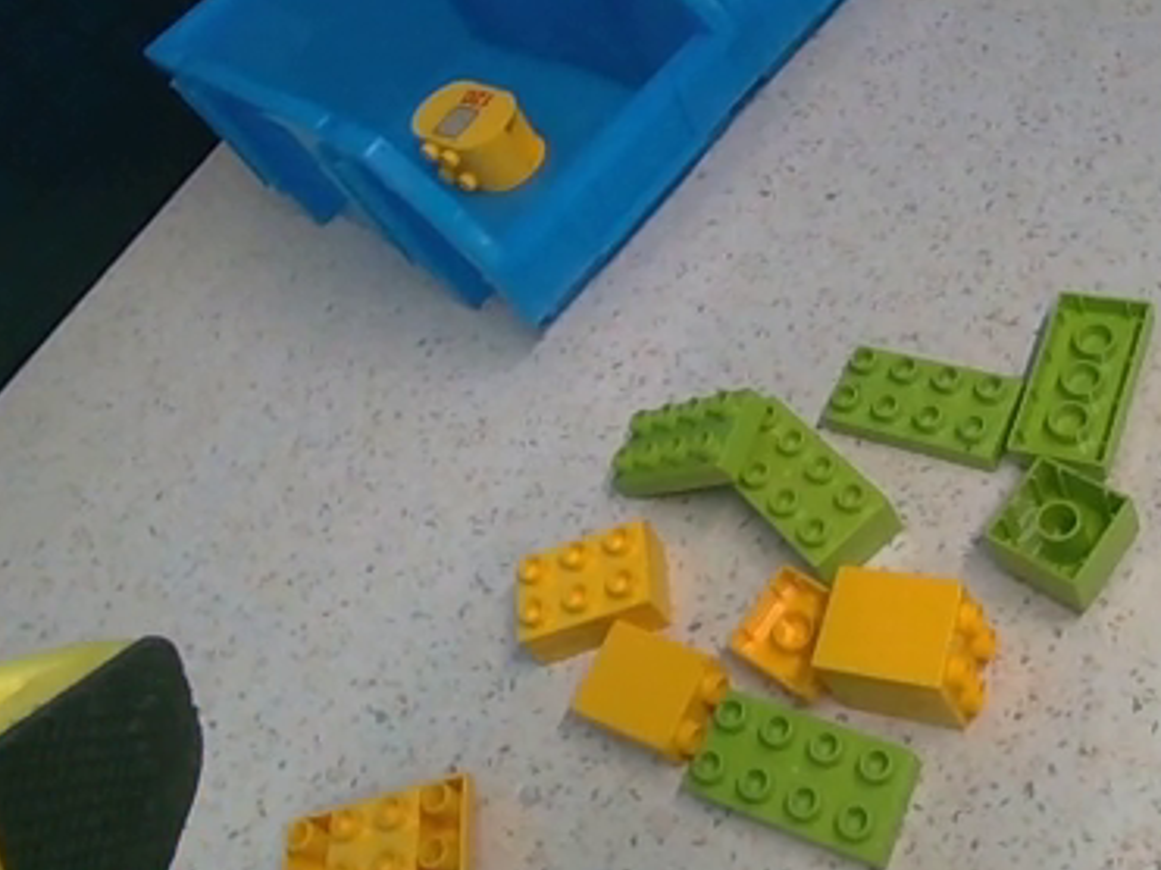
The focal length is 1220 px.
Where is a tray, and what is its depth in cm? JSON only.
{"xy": [602, 220], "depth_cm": 49.8}
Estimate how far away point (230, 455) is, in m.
0.536
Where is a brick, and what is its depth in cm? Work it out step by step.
Location: (821, 768)
Edge pixels: (781, 830), (824, 722)
Size in pixels = √((824 - 781)² + (830 - 722)²) = 116 px
Real size ≈ 3.1 cm
Depth = focal length · real size / size in pixels = 1220 · 3.1 / 116 = 32.6 cm
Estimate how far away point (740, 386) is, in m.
0.459
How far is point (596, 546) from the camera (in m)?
0.411
